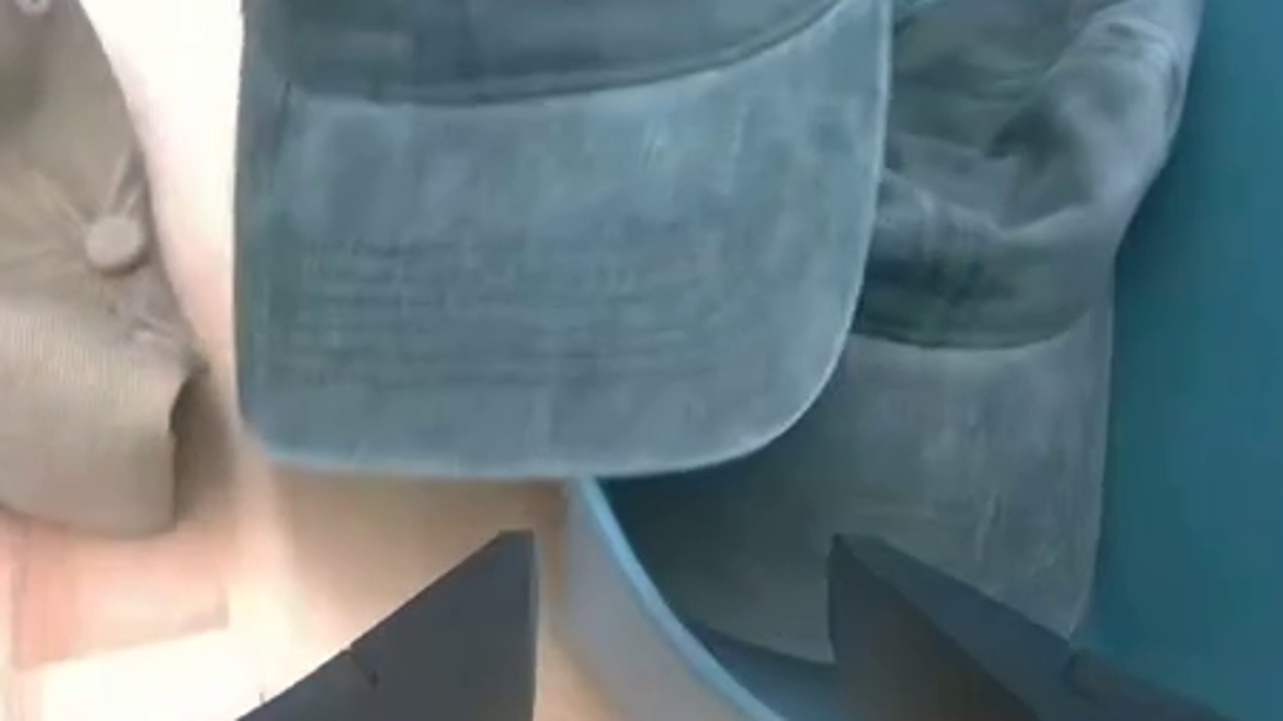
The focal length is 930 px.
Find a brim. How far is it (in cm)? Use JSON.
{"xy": [551, 269], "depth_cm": 15.8}
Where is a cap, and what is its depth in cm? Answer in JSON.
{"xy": [565, 75], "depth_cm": 15.5}
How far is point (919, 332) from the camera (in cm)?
20.3
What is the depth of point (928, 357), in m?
0.203
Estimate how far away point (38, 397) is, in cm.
18.0
